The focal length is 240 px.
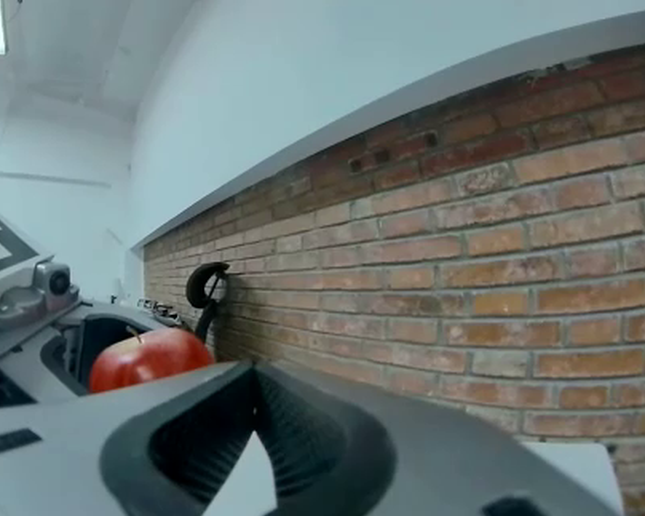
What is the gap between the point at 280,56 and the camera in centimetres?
56.7

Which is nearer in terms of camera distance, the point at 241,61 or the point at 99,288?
the point at 241,61

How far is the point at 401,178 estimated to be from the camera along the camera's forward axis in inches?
21.12

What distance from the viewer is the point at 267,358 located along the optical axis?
2.620 ft

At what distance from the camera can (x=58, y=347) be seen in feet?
0.307

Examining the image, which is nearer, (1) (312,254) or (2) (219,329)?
(1) (312,254)

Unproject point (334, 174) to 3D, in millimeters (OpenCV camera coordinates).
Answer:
(37, -226, 645)

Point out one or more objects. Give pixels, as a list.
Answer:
- apple (150, 360)

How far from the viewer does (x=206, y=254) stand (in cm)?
108.3

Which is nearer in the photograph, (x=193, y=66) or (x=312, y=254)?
(x=312, y=254)

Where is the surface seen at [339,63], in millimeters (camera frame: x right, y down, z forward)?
(56, -434, 459)

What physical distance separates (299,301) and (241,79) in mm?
776

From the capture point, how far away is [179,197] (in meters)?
0.984

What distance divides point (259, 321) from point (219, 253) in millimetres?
387

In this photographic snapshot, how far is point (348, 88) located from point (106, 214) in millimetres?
2467

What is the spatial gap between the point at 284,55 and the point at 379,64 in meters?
0.328

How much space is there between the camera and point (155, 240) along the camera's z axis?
1.663m

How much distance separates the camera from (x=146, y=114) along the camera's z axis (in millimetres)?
1592
